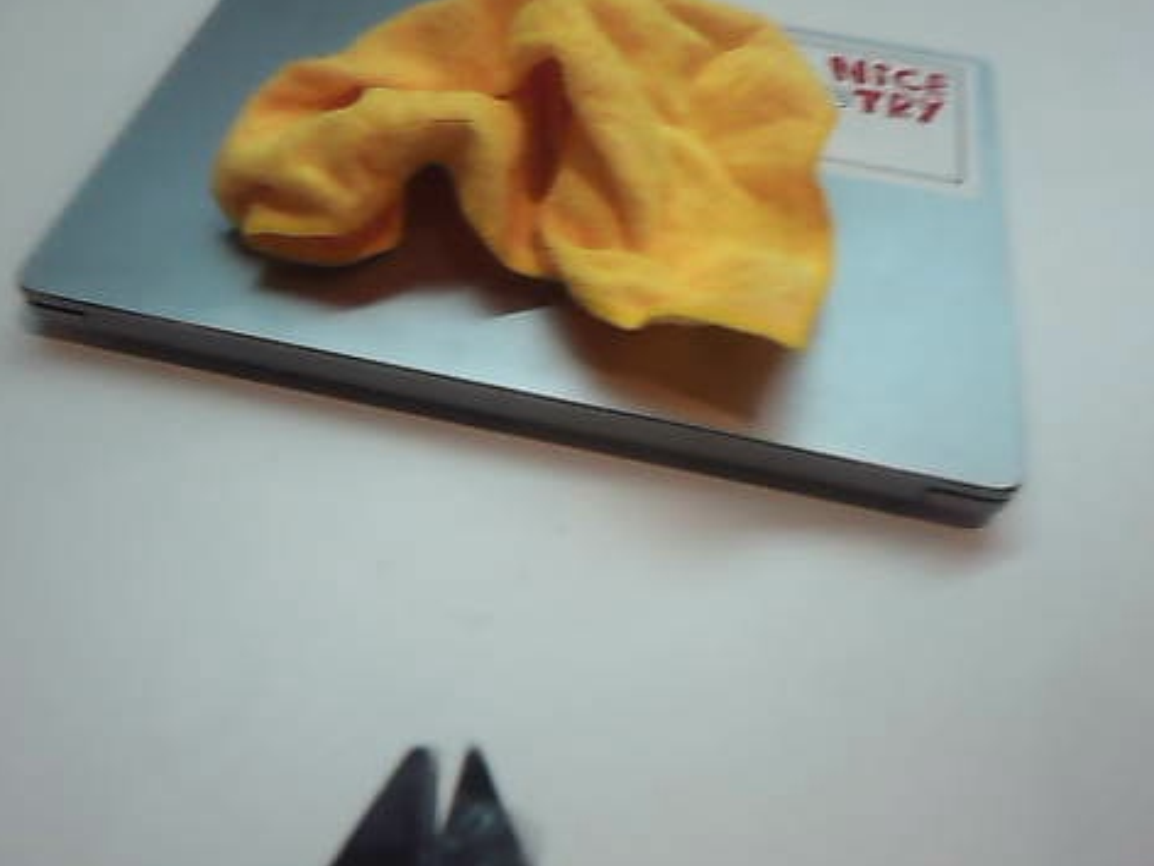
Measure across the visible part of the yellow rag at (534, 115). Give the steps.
Physical size ≈ 18.0 cm
Edge pixels: (289, 66), (815, 173)
Size in pixels = √((815 − 289)² + (173 − 66)²) = 537 px
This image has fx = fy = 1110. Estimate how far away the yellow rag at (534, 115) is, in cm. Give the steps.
Distance from the camera = focal length × physical size ÷ size in pixels = 1110 × 18.0 ÷ 537 = 37.2 cm
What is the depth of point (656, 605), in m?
0.321
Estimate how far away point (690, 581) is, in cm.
32.7
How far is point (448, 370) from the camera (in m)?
0.346
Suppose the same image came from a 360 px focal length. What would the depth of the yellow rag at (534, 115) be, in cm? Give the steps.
Distance from the camera = focal length × physical size ÷ size in pixels = 360 × 18.0 ÷ 537 = 12.1 cm
